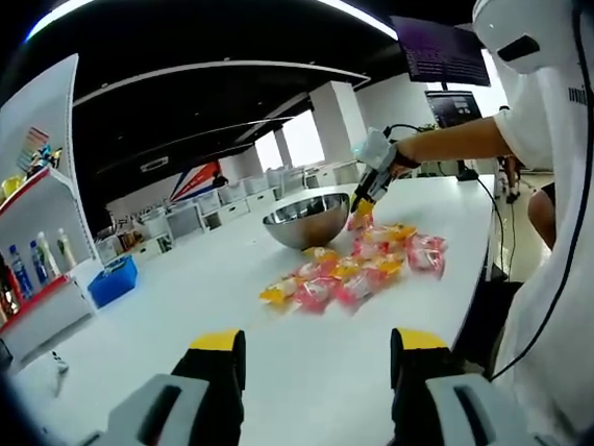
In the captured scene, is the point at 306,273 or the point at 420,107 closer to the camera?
the point at 306,273

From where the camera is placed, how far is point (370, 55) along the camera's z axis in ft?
10.235

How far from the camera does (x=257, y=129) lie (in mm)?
5559

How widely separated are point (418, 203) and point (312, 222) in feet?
1.147

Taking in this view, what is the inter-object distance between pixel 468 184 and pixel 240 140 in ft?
20.365

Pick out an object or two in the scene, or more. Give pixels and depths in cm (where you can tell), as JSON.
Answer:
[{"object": "packets", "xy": [355, 270], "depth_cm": 30.3}, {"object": "blue tray", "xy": [113, 281]}, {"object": "bowl", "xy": [306, 219], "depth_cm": 39.1}]

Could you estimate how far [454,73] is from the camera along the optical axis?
65.6 centimetres

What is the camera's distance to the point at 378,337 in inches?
7.61

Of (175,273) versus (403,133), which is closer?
(175,273)

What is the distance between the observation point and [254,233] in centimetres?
79.0

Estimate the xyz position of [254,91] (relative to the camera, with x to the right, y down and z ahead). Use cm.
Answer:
(-87.4, -255.9, 368.6)

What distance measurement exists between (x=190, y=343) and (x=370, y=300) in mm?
269

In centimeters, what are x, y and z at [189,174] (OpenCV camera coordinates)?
(-335.5, -148.8, 611.0)

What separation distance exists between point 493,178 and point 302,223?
0.710 metres

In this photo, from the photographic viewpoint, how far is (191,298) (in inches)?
16.37

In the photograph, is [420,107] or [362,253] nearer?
[362,253]

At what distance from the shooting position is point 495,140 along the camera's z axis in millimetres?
278

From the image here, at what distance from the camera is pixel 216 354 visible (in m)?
0.077
